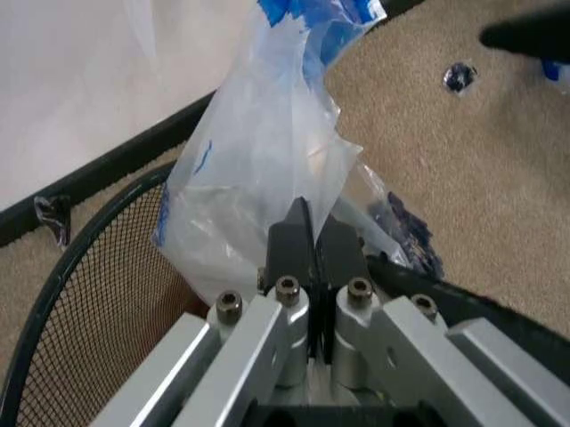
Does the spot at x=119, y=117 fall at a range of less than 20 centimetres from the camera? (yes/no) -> No
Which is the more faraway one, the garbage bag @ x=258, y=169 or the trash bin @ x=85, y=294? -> The trash bin lies farther out.
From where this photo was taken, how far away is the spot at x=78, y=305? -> Its depth is about 41.5 centimetres.
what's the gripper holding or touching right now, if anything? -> It looks to be holding a crumpled, translucent plastic bag with blue markings.
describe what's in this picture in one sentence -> A robot gripper with black fingertips is at a translucent plastic bag with blue print over a dark mesh bin, with a few small wrappers or plastic bits lying on beige carpet around it.
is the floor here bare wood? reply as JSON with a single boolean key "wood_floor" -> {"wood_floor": false}
